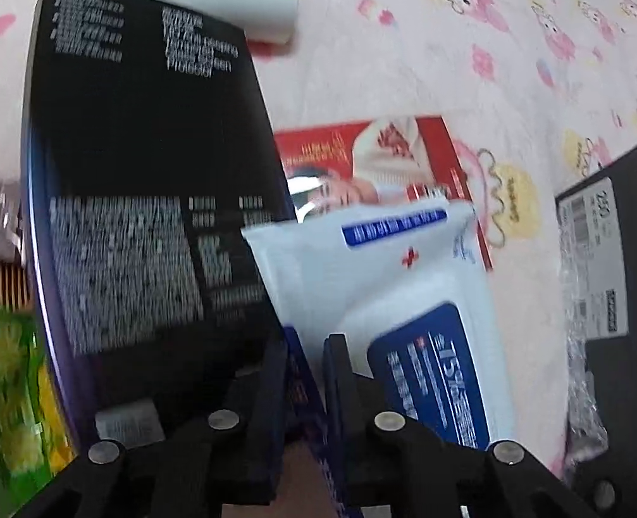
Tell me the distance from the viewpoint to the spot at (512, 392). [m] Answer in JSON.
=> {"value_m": 0.169}
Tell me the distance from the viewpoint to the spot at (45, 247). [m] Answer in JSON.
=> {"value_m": 0.081}
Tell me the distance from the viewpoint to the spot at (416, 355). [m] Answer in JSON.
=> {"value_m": 0.135}
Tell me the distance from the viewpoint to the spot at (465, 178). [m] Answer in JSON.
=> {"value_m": 0.192}
